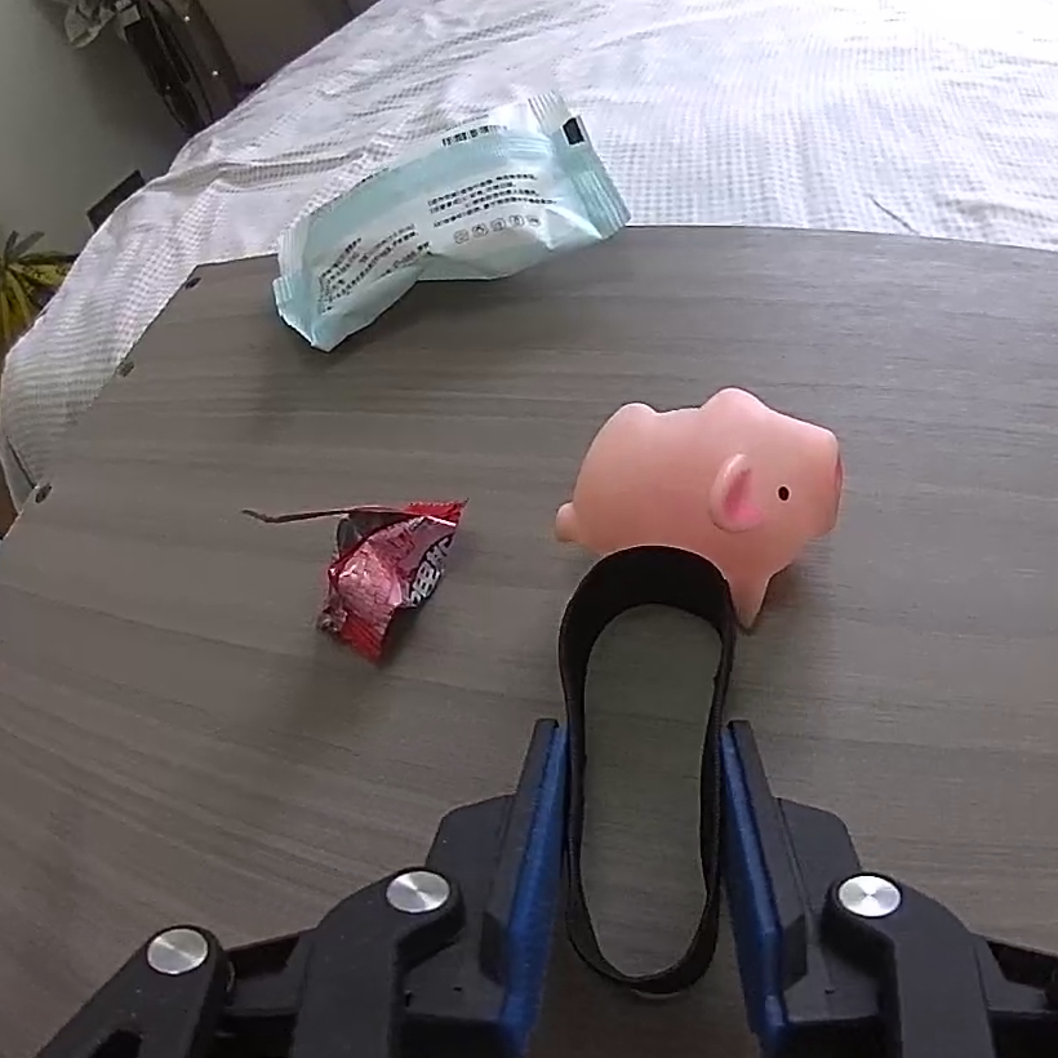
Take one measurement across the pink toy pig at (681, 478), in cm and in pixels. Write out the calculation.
Real size ≈ 4.2 cm
Edge pixels: (595, 438), (811, 540)
Size in pixels = √((811 − 595)² + (540 − 438)²) = 239 px
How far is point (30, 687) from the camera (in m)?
0.16
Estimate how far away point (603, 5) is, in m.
0.66
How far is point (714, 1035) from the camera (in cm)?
10.5
